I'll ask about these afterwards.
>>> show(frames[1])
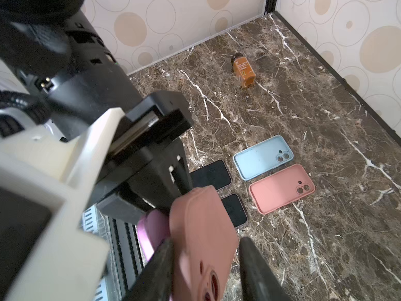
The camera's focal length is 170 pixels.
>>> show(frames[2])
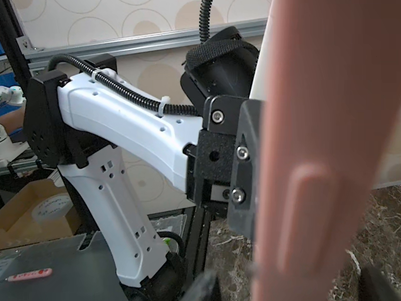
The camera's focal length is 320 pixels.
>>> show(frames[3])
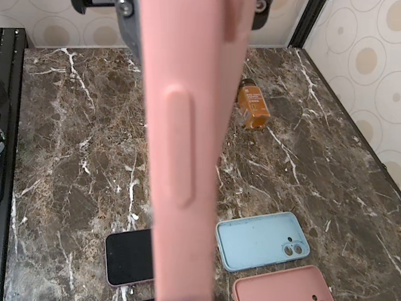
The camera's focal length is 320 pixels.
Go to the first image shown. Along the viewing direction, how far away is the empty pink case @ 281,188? 430 mm
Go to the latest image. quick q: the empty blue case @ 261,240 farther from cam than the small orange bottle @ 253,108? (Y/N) N
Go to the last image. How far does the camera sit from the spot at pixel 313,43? 908 mm
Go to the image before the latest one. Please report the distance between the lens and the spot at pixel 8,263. 924 mm
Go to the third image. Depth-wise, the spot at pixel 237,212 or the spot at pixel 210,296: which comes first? the spot at pixel 210,296
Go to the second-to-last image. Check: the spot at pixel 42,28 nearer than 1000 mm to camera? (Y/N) Y
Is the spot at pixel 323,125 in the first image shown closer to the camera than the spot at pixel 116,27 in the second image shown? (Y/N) Y
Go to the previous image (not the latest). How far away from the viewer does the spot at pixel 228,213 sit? 178 mm
